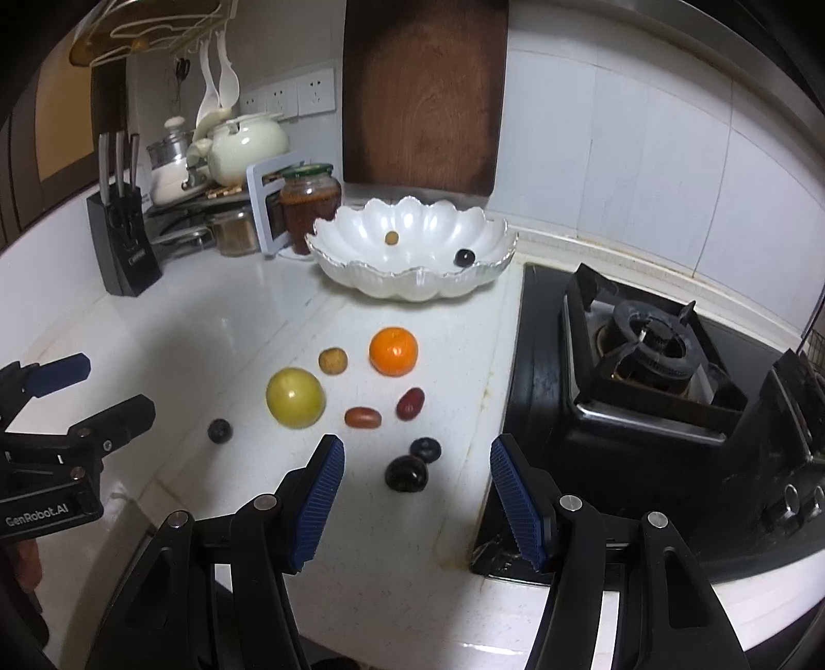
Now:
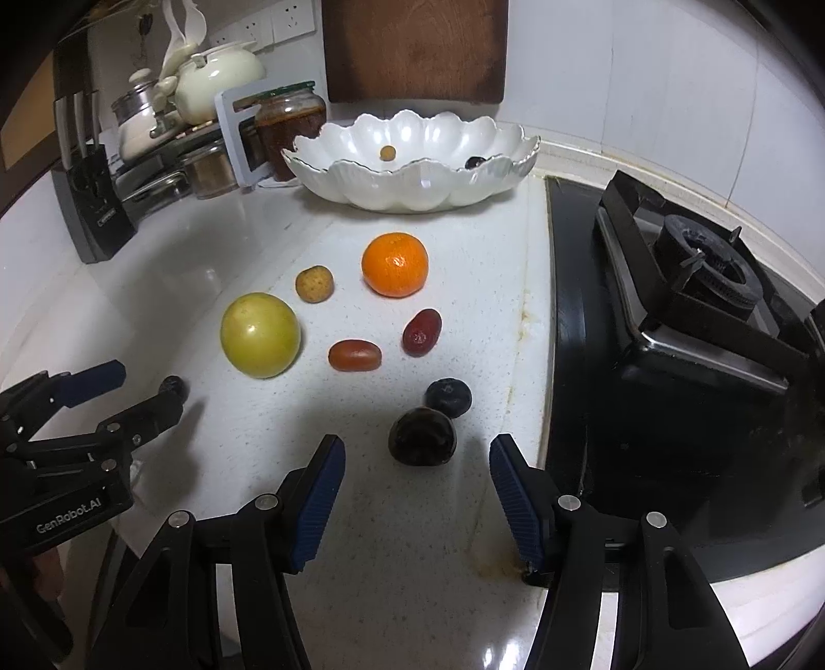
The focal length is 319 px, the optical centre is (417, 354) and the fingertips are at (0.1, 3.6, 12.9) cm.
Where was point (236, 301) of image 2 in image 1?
[280, 372]
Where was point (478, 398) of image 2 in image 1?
[446, 451]
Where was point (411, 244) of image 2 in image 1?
[406, 338]
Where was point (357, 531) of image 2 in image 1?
[355, 546]
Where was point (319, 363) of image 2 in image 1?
[336, 421]
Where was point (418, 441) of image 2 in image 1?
[404, 477]
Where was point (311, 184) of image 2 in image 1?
[328, 271]
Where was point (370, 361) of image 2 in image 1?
[373, 422]
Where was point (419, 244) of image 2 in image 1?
[412, 338]
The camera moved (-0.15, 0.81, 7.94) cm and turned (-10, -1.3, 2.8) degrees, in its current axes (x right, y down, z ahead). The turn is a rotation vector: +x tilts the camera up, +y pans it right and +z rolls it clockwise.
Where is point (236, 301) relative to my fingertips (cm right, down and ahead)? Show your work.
Same point in image 1: (280, 372)
Lens distortion: too large to triangulate
Depth by eye ≈ 15.6 cm
Right of the camera ≈ -10.1 cm
Down from the camera ≈ -3.0 cm
Offset = (right, down, depth) - fingertips = (-10.1, -3.0, 15.6) - (0.1, 3.6, 12.9) = (-10.2, -6.6, 2.7) cm
Between the fingers? no
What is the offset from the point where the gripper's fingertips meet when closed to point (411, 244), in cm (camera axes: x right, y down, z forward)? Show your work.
Same point in image 1: (406, 338)
Lens distortion: too large to triangulate
Depth by eye ≈ 19.7 cm
Right of the camera ≈ -0.4 cm
Down from the camera ≈ -7.1 cm
Offset = (right, down, depth) - fingertips = (-0.4, -7.1, 19.7) - (0.1, 3.6, 12.9) = (-0.5, -10.7, 6.8) cm
Between the fingers? no
